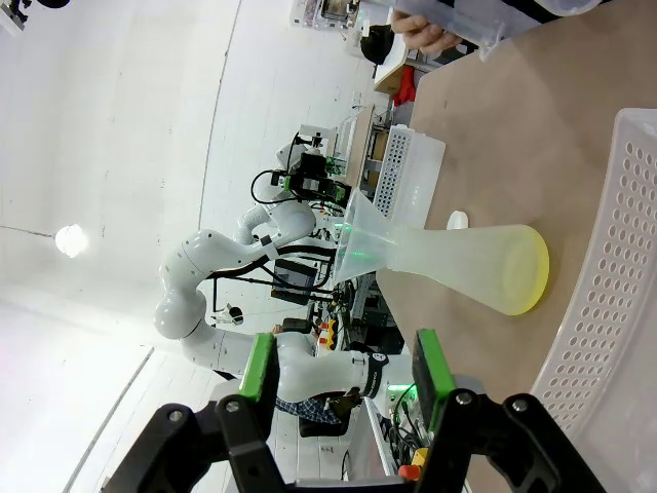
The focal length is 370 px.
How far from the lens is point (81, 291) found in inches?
156.81

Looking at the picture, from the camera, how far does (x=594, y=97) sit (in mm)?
292

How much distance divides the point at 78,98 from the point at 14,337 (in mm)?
2902

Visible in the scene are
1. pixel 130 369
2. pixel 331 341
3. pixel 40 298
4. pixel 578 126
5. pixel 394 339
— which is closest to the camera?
pixel 578 126

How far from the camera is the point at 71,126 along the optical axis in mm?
3651

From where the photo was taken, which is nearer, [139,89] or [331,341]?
[331,341]

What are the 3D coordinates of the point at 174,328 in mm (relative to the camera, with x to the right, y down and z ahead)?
(-374, 181, 824)

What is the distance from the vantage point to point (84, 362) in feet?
9.87

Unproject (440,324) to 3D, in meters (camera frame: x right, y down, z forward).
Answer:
(0.186, 0.121, 0.601)

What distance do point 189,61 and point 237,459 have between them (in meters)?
4.49

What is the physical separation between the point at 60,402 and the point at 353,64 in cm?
458.5

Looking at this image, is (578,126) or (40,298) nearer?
(578,126)

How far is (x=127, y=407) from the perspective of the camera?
275.4cm

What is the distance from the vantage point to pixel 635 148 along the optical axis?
0.610ft

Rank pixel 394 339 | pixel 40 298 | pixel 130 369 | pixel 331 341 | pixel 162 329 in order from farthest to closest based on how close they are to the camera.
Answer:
pixel 40 298, pixel 130 369, pixel 394 339, pixel 331 341, pixel 162 329

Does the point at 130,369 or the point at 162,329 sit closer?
the point at 162,329

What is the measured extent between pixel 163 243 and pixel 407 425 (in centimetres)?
409.7

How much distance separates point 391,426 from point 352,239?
0.85m

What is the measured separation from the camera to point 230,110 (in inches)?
153.30

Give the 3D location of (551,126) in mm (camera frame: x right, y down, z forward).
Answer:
(262, -148, 369)

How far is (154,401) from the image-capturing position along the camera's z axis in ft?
9.55

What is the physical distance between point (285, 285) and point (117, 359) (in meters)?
2.03

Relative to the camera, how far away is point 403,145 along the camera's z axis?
86.1cm
